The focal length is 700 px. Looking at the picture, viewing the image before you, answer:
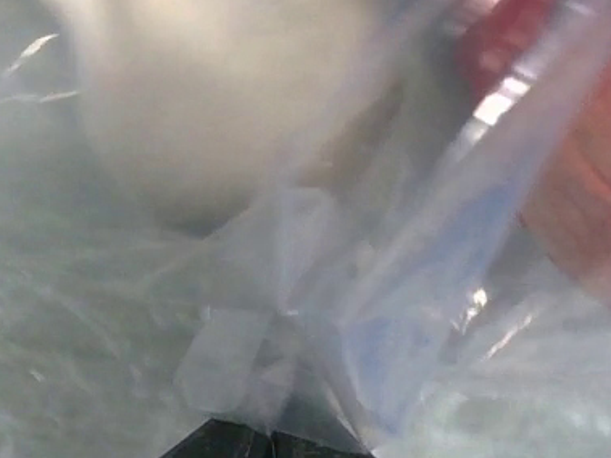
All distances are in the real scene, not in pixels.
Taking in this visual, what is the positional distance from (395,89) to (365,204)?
25mm

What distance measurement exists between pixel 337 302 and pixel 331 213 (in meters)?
0.022

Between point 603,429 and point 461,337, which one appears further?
point 603,429

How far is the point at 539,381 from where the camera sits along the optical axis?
0.634ft

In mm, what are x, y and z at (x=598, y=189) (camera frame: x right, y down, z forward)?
(69, -9, 163)

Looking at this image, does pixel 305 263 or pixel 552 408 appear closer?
pixel 305 263

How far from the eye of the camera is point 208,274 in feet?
0.499

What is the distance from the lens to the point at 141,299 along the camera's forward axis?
150 millimetres

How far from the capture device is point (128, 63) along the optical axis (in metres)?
0.127

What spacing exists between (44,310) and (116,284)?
1.6 centimetres

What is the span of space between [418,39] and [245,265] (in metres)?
0.059

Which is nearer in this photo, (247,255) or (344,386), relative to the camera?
(247,255)

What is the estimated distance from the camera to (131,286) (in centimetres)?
14.9

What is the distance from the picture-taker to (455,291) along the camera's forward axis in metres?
0.170

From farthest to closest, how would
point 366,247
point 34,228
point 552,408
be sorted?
1. point 552,408
2. point 366,247
3. point 34,228

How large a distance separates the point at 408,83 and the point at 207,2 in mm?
46

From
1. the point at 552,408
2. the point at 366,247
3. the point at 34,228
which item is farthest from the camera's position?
the point at 552,408

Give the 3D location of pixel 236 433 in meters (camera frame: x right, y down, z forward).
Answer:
(-0.010, 0.029, 0.097)

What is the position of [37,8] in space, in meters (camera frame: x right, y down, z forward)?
(-0.046, -0.038, 0.124)

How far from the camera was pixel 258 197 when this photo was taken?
14.4cm

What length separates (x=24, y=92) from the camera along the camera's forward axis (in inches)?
5.05

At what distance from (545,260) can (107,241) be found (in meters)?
0.106

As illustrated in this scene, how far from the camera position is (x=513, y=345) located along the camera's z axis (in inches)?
7.26
